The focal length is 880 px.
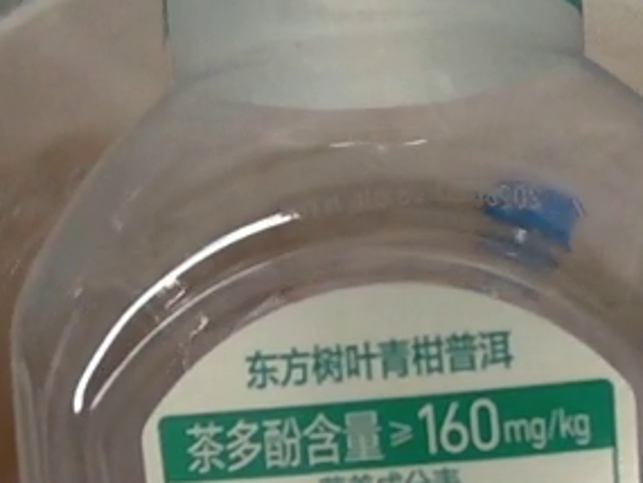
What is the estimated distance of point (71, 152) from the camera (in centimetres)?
19.9

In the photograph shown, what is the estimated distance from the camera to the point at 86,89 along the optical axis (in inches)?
7.53

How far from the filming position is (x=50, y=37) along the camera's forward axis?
17.9 cm

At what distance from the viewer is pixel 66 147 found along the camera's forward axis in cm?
19.7

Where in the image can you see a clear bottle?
(398, 425)

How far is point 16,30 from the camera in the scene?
17.3 cm

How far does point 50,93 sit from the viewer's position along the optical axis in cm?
18.7
